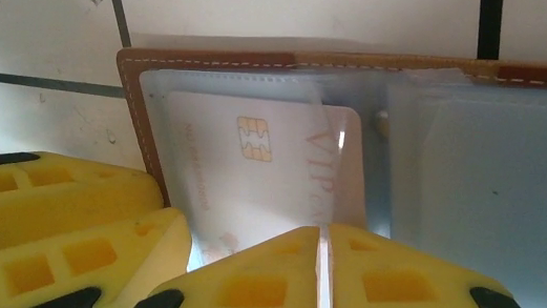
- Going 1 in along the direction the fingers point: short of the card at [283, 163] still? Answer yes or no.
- No.
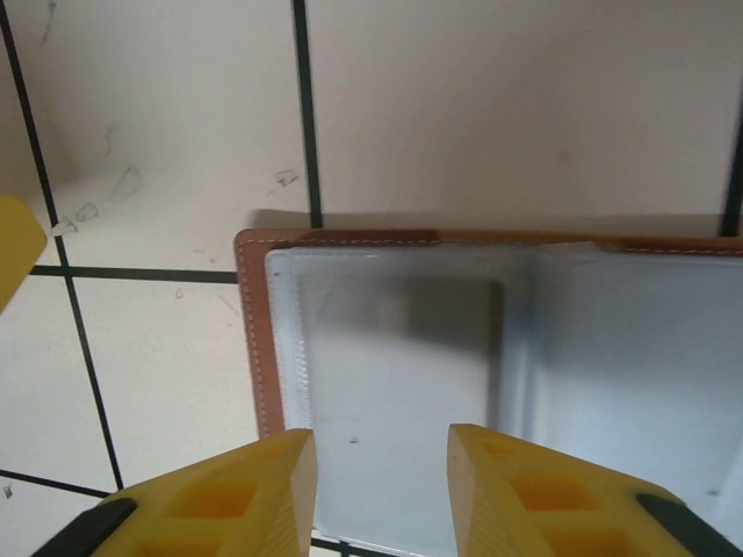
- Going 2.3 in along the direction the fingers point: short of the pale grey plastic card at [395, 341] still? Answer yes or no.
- No.
